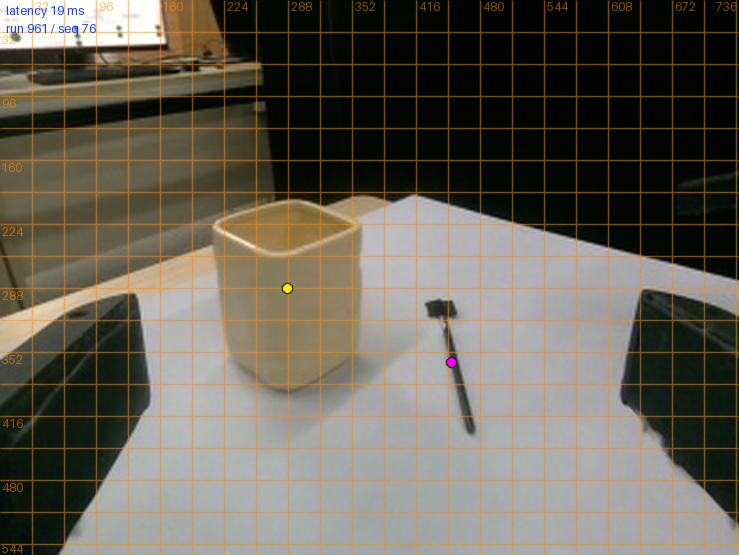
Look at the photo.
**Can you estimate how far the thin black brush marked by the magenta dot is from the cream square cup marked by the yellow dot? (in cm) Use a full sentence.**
A straight line from the cream square cup marked by the yellow dot to the thin black brush marked by the magenta dot would be 15.1 centimetres long.

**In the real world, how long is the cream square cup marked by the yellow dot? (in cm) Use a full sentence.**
The estimate for the length of the cream square cup marked by the yellow dot is 13.8 centimetres.

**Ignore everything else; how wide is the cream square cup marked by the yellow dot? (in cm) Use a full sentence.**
To fit around the cream square cup marked by the yellow dot, the fingers should spread 9.5 centimetres.

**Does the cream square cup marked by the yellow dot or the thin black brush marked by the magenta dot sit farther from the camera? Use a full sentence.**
Of the pair the cream square cup marked by the yellow dot and the thin black brush marked by the magenta dot, the one farther out is the thin black brush.

